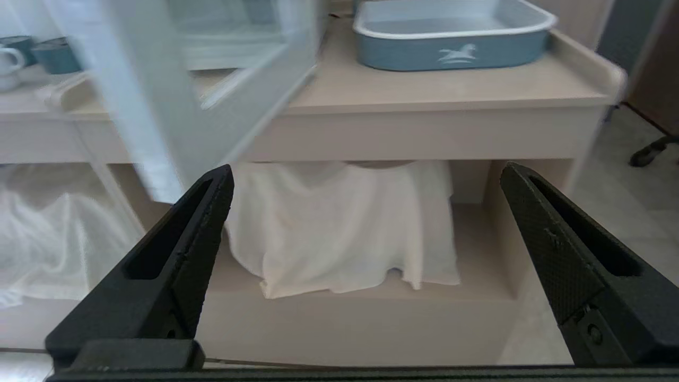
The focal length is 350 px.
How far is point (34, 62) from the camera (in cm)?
78.3
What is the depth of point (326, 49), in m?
0.72
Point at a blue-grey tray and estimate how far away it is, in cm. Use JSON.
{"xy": [451, 39], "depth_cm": 55.6}
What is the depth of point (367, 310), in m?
0.85
